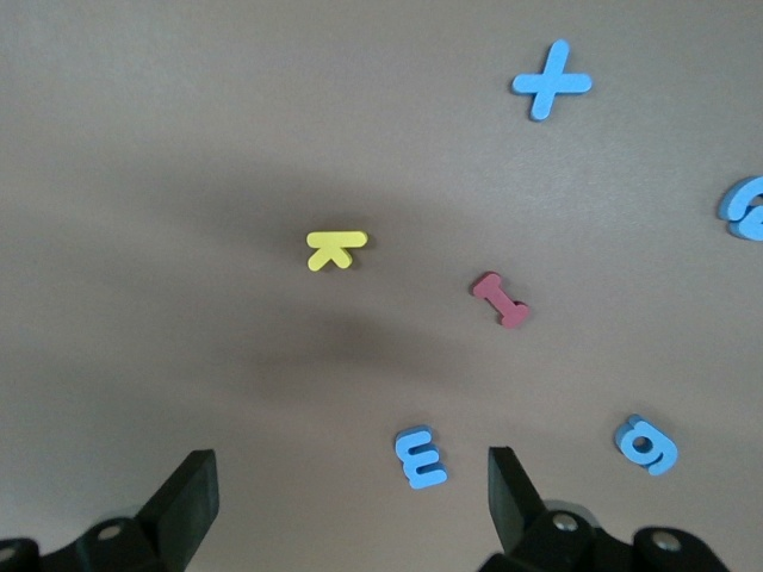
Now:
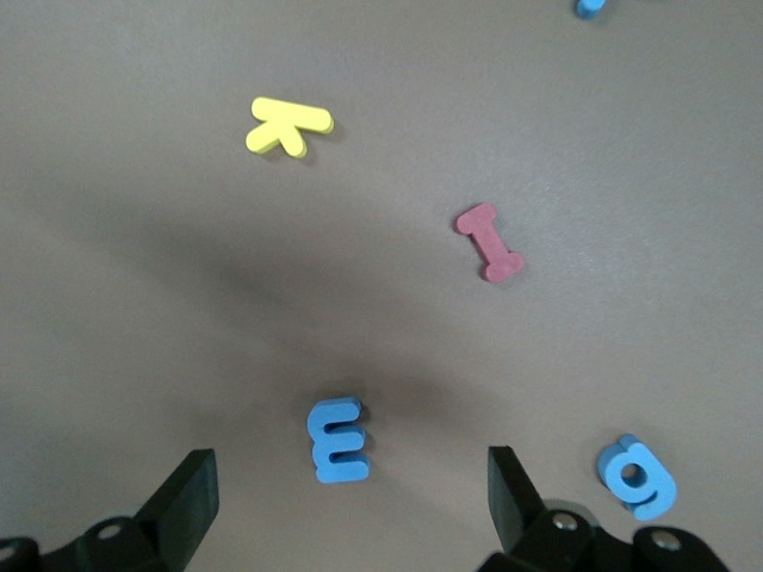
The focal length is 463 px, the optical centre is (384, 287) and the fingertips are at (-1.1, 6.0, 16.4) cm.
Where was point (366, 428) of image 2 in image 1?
[438, 445]
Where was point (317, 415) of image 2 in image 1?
[401, 443]
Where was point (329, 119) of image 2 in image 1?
[365, 237]
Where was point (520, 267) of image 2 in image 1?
[528, 314]
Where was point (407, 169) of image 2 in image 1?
[427, 258]
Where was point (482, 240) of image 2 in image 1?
[494, 300]
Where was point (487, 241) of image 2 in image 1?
[498, 301]
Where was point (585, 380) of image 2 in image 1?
[594, 382]
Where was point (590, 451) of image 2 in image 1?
[608, 430]
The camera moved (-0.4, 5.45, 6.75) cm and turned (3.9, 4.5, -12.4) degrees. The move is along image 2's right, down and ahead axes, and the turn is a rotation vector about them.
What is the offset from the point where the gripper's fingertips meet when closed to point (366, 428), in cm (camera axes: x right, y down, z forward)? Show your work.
Match in image 1: (438, 445)
Lens distortion: small
Corrected for the turn = (438, 445) rotated by (-3.9, -4.5, 12.4) degrees = (363, 485)
Shift in y = 485 - 428 = 57 px
Pixels from centre = 485 - 287 = 198 px
Depth = (focal length · move down - pixels from centre · move ahead) / shift = (463 · 5.45 - 198 · 6.75) / 57 = (2523.35 - 1336.5) / 57 = 1186.85 / 57 = 20.8 cm
Right of the camera = (x - centre x) · depth / focal length = (366 - 384) · 20.8 / 463 = -0.8 cm
Down from the camera = (y - centre y) · depth / focal length = (428 - 287) · 20.8 / 463 = 6.3 cm
From the fingertips = (right, down, depth) - fingertips = (-0.8, 6.3, 20.8) - (-1.1, 6.0, 16.4) = (0.3, 0.3, 4.4) cm
Between the fingers? no
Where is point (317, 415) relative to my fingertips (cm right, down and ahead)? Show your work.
Match in image 1: (401, 443)
Lens distortion: small
Corrected for the turn = (401, 443) rotated by (-3.9, -4.5, 12.4) degrees = (326, 475)
Shift in y = 475 - 415 = 60 px
Pixels from centre = 475 - 287 = 188 px
Depth = (focal length · move down - pixels from centre · move ahead) / shift = (463 · 5.45 - 188 · 6.75) / 60 = (2523.35 - 1269) / 60 = 1254.35 / 60 = 20.9 cm
Right of the camera = (x - centre x) · depth / focal length = (317 - 384) · 20.9 / 463 = -3.0 cm
Down from the camera = (y - centre y) · depth / focal length = (415 - 287) · 20.9 / 463 = 5.8 cm
From the fingertips = (right, down, depth) - fingertips = (-3.0, 5.8, 20.9) - (-1.1, 6.0, 16.4) = (-1.9, -0.2, 4.5) cm
Between the fingers? no
